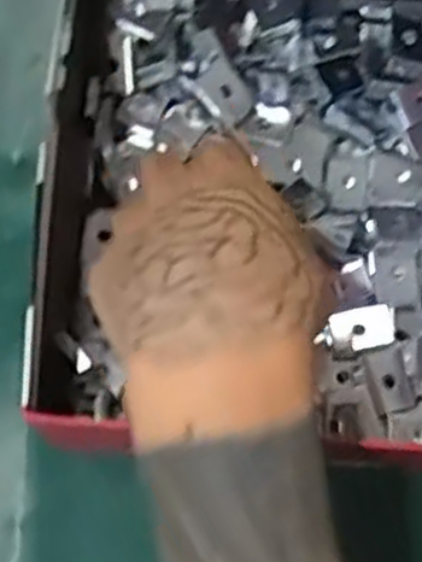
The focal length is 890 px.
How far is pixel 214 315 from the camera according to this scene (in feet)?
0.848

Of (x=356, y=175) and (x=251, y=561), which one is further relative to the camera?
(x=356, y=175)

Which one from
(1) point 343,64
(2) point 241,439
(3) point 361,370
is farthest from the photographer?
(1) point 343,64

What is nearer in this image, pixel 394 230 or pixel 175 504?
pixel 175 504

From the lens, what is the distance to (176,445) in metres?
0.255

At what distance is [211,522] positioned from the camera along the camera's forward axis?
0.841 ft

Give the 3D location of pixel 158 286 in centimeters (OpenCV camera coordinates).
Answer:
(-1.6, 0.2, 27.4)

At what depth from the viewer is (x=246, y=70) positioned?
0.430 meters

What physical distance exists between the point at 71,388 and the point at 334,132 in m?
0.179

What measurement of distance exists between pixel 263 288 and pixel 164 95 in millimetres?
205

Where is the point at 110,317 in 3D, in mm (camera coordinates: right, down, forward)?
(-33, 12, 292)

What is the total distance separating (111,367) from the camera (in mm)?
399

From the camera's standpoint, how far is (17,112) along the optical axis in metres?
0.459

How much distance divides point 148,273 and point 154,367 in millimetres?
37

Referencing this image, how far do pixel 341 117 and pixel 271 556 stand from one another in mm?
246

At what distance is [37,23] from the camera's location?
48.1cm

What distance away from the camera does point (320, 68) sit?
1.442 feet

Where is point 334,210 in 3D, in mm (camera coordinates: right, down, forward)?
(59, -33, 424)

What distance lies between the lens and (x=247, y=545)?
0.257m

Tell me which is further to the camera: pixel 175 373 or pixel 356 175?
pixel 356 175

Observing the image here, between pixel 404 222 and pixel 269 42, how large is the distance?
112mm

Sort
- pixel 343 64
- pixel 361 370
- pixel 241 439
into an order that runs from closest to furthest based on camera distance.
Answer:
pixel 241 439 < pixel 361 370 < pixel 343 64

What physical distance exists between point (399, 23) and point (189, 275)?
9.84 inches
